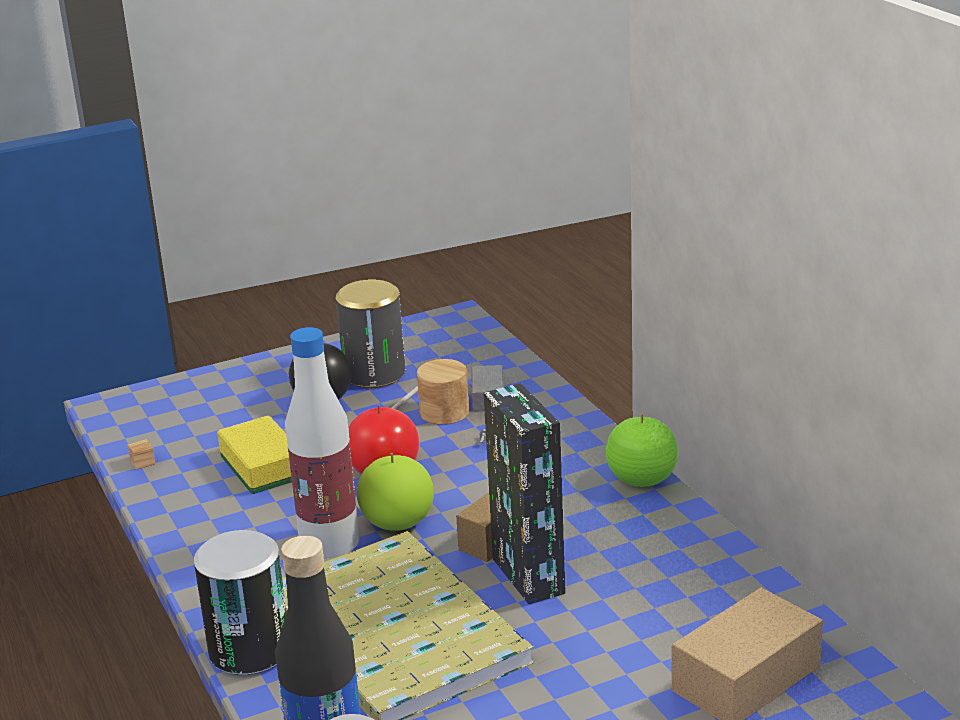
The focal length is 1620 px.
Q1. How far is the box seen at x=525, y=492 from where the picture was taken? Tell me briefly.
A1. Maybe 1.46 m.

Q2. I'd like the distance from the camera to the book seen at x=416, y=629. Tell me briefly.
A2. The camera is 1.46 m from the book seen at x=416, y=629.

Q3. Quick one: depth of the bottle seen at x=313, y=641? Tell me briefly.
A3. I'd estimate 1.22 m.

